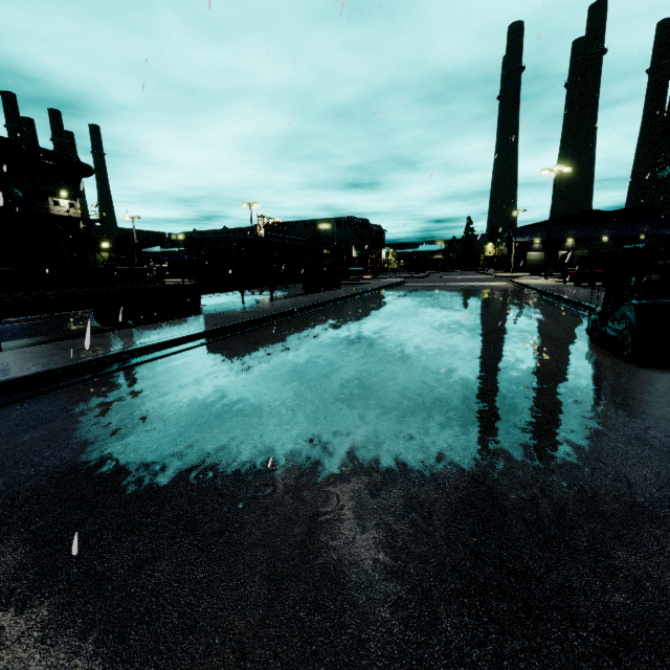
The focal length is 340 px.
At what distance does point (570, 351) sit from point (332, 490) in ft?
22.7

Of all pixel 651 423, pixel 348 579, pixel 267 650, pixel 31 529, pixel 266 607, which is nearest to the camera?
pixel 267 650

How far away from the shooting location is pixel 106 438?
13.2 ft

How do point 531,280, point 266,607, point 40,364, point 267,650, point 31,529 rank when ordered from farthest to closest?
point 531,280, point 40,364, point 31,529, point 266,607, point 267,650

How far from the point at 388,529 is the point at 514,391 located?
3.61m

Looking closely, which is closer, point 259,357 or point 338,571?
point 338,571

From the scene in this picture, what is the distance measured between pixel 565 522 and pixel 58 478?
14.7ft

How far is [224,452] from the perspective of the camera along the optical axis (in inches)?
143

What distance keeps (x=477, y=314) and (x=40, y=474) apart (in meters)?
13.3

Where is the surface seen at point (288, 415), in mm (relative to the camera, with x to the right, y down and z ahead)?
(-628, 1080, 4520)

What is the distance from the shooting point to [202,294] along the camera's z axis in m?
24.1

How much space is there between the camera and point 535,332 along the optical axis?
375 inches

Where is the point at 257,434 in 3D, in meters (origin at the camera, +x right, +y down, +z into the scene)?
(-0.93, 1.19, 3.99)

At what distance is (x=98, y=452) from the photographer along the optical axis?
3.69 m

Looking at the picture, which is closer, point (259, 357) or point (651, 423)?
point (651, 423)

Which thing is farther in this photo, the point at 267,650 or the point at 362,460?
the point at 362,460

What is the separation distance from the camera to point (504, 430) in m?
3.94

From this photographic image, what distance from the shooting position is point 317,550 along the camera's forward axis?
234cm

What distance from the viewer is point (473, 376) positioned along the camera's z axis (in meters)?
5.89

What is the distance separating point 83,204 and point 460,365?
48440mm

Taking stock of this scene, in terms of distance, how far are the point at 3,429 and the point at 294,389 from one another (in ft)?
12.4

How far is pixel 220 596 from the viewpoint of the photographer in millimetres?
2021

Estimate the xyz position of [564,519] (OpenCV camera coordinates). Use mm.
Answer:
(1751, 1408, 2553)
